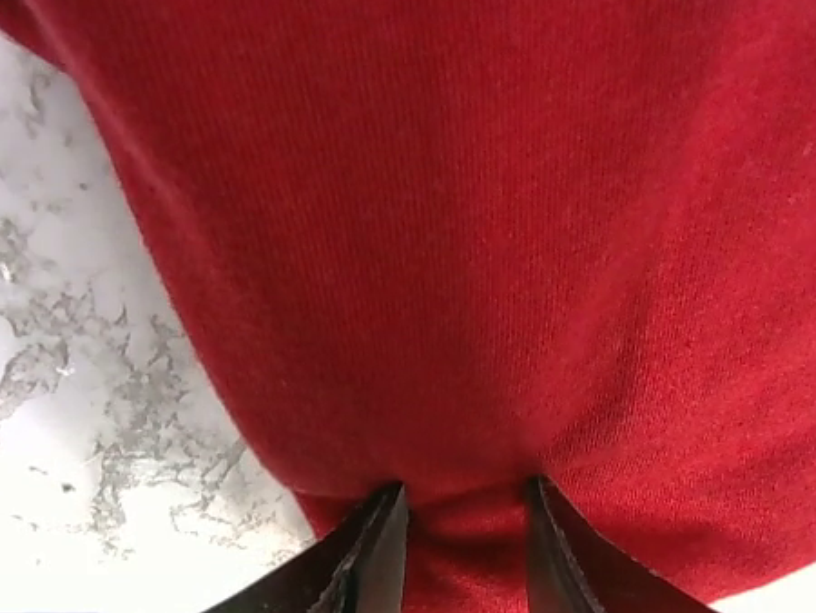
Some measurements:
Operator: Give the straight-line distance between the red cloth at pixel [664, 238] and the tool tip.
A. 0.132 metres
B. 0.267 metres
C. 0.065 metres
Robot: C
